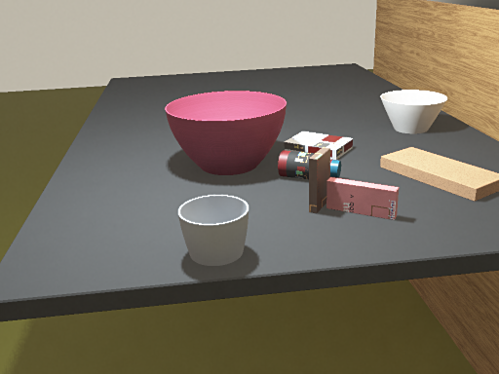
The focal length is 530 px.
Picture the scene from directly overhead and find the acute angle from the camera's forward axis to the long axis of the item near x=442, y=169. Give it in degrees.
33
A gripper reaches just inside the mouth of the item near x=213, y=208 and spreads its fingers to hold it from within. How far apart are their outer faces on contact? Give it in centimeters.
8.7
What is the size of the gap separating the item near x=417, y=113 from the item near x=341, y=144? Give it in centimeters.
13.4
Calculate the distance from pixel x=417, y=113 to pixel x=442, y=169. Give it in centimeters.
25.4
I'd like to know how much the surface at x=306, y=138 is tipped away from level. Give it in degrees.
0
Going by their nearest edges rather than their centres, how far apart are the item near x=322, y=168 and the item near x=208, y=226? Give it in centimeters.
13.1
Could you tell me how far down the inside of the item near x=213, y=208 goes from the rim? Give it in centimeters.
5.6
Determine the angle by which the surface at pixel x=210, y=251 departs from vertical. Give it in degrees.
11
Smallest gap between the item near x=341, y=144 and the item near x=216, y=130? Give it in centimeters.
4.8
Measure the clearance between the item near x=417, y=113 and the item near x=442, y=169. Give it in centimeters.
13.3
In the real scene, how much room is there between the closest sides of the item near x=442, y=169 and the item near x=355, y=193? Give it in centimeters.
13.3
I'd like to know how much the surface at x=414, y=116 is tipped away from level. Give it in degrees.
65
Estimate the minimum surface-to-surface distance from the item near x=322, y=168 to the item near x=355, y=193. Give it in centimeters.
0.6
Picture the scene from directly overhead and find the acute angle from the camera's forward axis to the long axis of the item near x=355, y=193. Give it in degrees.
61
